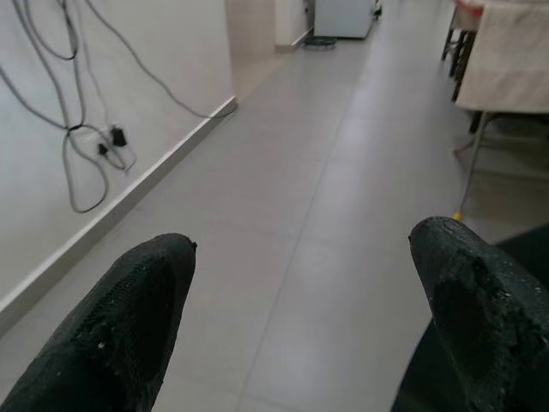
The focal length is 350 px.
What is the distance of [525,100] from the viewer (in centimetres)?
85.7

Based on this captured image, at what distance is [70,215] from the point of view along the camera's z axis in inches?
41.34

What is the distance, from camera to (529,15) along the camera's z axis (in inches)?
30.24

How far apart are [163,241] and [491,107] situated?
101.5cm

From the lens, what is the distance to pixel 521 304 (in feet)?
0.199

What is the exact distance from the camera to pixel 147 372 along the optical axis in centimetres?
7.2

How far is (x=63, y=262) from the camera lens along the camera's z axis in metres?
1.043

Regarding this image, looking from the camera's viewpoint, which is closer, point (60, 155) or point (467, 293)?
point (467, 293)

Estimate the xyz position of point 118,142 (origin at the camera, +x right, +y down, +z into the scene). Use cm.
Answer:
(-52.9, -20.2, 117.2)

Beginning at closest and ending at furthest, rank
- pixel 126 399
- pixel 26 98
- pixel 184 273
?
pixel 126 399
pixel 184 273
pixel 26 98

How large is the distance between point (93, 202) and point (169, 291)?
118.7cm

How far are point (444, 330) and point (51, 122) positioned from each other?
3.572 ft

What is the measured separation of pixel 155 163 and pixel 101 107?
0.355 metres

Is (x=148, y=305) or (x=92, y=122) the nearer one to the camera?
(x=148, y=305)

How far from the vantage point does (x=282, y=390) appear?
0.806m

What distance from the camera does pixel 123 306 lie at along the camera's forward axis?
6.6 cm

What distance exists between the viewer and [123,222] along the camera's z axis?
123.0cm

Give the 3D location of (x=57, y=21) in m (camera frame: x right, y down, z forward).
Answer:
(-0.560, -0.465, 0.893)

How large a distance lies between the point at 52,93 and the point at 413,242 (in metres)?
1.073

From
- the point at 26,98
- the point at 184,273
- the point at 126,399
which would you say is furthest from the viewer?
the point at 26,98

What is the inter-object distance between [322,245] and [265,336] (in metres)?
0.364

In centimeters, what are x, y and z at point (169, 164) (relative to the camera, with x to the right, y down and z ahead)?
(-45.0, -16.3, 147.7)

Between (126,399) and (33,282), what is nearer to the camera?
(126,399)
